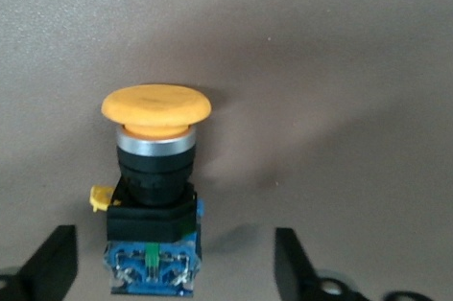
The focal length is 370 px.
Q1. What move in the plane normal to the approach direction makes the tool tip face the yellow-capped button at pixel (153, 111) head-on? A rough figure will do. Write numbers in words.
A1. left by one centimetre / up by six centimetres

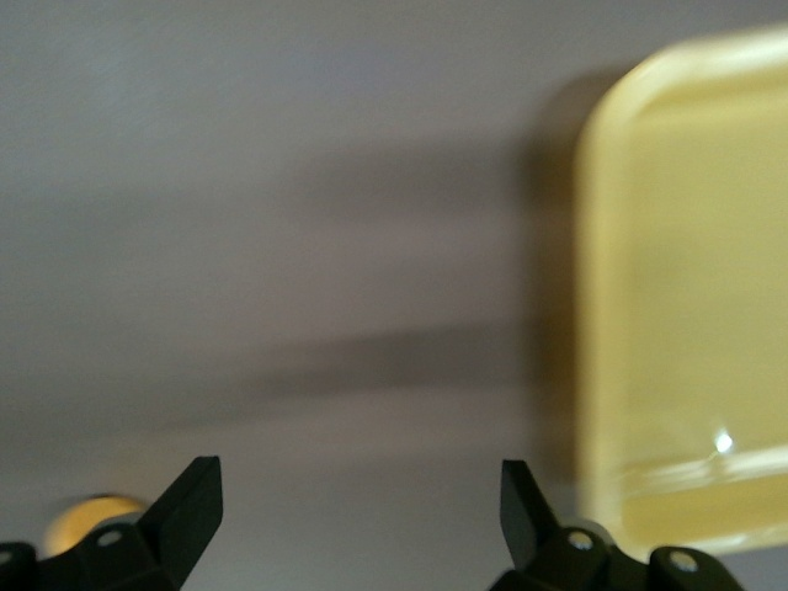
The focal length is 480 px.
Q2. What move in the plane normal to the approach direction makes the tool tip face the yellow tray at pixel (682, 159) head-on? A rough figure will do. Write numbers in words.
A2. right by fourteen centimetres / up by twelve centimetres

